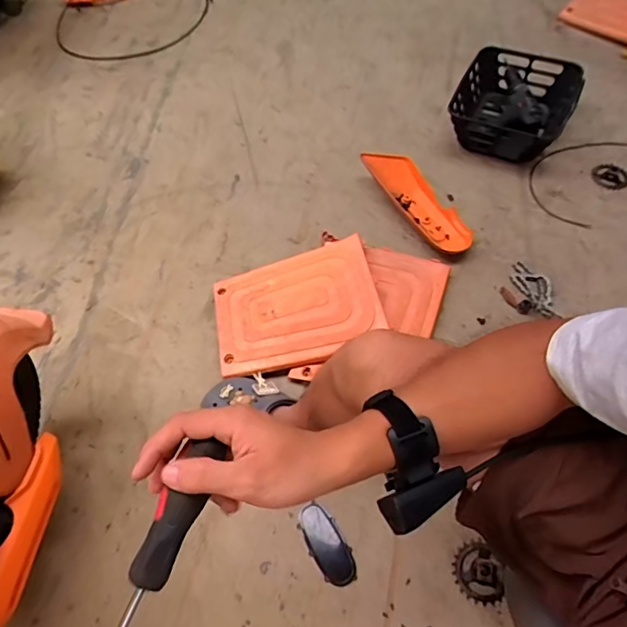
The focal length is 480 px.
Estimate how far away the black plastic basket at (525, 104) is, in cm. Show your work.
Endpoints: (455, 89), (569, 119)
Physical size: about 32.1 cm
Apparent size = sqrt((569 - 455)^2 + (119 - 89)^2) = 118 px
Distance from the camera = focal length * physical size / apparent size = 480 * 32.1 / 118 = 130.6 cm
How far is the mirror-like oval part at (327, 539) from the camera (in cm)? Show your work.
Endpoints: (303, 507), (349, 584)
Physical size: about 14.7 cm
Apparent size = sqrt((349 - 303)^2 + (584 - 507)^2) = 90 px
Distance from the camera = focal length * physical size / apparent size = 480 * 14.7 / 90 = 78.4 cm
